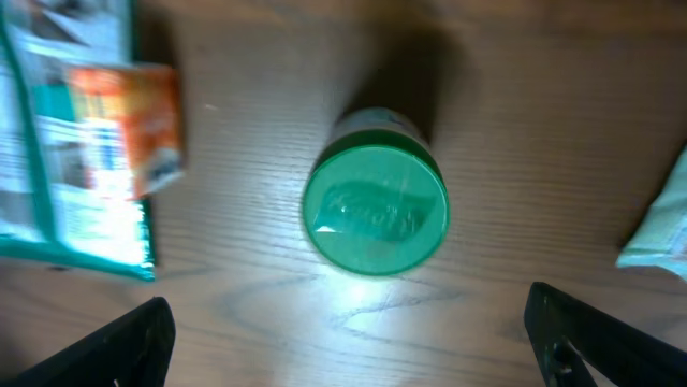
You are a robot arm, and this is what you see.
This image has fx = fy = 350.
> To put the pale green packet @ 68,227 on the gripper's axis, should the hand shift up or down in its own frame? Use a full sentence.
In gripper coordinates, pointing straight at the pale green packet @ 68,227 requires the gripper to move down.
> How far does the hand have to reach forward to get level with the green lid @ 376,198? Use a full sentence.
In the pointing direction, the distance still to close between the jaws and the green lid @ 376,198 is 6.4 centimetres.
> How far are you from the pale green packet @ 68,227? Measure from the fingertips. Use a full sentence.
From the fingertips, the distance to the pale green packet @ 68,227 comes to 26.0 centimetres.
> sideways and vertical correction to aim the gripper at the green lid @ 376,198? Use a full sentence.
The sideways and vertical offset from the gripper's axis to the green lid @ 376,198 is 1.5 centimetres to the right and 0.6 centimetres up.
